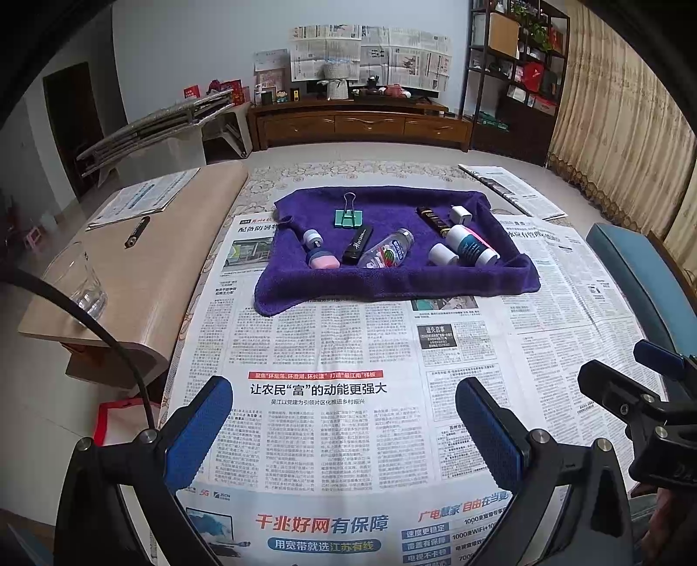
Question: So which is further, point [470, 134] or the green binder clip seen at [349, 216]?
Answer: Point [470, 134]

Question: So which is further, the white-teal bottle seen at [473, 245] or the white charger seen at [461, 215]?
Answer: The white charger

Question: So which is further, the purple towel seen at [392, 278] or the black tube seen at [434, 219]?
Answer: The black tube

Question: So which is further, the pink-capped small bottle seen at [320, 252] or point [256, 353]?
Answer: The pink-capped small bottle seen at [320, 252]

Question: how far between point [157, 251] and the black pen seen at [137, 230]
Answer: 8.9 cm

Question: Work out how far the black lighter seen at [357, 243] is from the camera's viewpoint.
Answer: 35.8 cm

